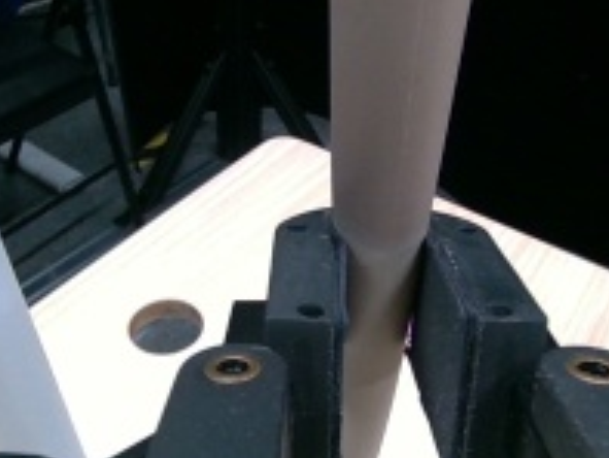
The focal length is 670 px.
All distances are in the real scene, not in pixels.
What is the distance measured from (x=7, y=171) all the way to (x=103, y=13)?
46.9 centimetres

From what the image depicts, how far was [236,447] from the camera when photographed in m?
0.062

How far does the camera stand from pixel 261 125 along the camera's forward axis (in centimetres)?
168.8

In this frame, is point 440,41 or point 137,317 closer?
point 440,41

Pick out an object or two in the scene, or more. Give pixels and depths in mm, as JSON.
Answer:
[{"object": "spatula handle", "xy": [387, 131], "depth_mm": 87}]

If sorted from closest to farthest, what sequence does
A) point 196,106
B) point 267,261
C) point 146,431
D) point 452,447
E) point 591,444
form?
point 591,444, point 452,447, point 146,431, point 267,261, point 196,106

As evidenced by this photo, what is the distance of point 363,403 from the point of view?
4.95 inches

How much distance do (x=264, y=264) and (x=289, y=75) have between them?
1186mm

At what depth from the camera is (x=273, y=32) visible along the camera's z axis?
5.215ft

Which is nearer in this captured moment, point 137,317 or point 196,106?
point 137,317

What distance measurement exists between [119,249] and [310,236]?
44.3 cm

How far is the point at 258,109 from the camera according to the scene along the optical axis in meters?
1.660

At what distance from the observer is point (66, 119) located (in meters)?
1.850

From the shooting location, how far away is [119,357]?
438mm

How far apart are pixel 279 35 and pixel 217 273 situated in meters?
1.182

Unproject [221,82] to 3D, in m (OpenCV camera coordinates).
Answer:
(-0.193, -0.342, 1.605)

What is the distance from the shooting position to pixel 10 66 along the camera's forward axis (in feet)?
3.813

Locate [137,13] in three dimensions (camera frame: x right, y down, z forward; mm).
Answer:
(-349, -451, 1453)
